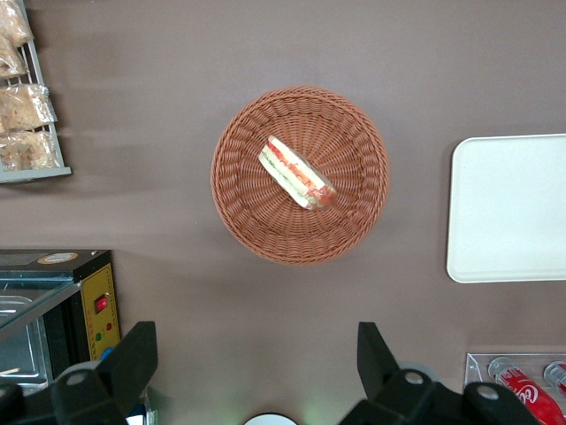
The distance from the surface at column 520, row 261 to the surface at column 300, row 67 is 534 millimeters.
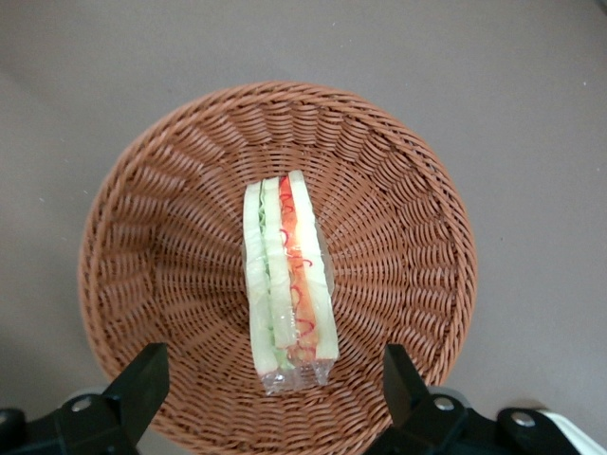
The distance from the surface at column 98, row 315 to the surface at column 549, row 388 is 410 millimeters.
